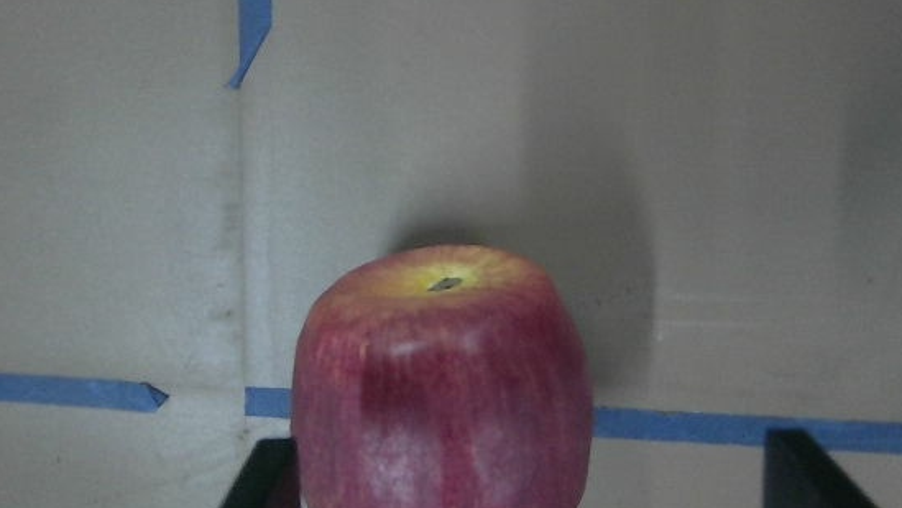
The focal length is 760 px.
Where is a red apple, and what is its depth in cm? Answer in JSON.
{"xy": [442, 383], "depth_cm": 16.7}
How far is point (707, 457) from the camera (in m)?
0.231
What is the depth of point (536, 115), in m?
0.222
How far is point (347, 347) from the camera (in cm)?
17.5
